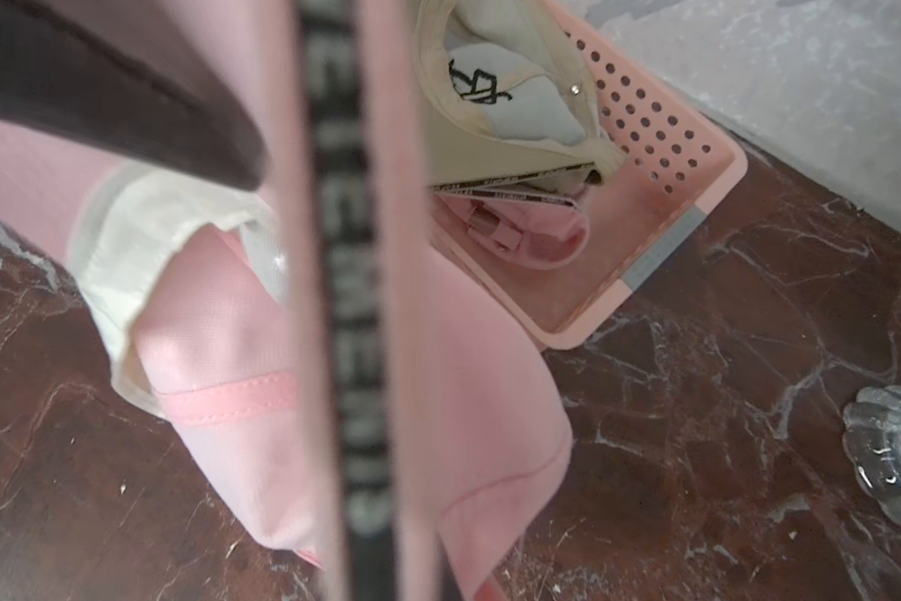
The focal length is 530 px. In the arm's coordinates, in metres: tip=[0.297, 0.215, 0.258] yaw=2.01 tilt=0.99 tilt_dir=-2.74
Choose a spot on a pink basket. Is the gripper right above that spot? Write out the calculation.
Pink basket: at (663, 192)
Going straight down, the gripper lands at: (362, 561)
Error right in the image ≈ 0.233 m
Error up in the image ≈ 0.243 m
Image right, in the arm's axes = (cos(yaw), sin(yaw)) = (cos(2.01), sin(2.01)) = (-0.425, 0.905)
Image up, in the arm's axes = (-sin(yaw), cos(yaw)) = (-0.905, -0.425)
Move = error right × image right + error up × image up = 0.233 × (-0.425, 0.905) + 0.243 × (-0.905, -0.425) = (-0.319, 0.108) m
New position = tip + move = (0.297, 0.215) + (-0.319, 0.108) = (-0.022, 0.323) m
Distance to move = √((-0.319)² + 0.108²) = 0.337 m
Lined up (within 0.02 m)? 0.337 ≥ 0.02, so no
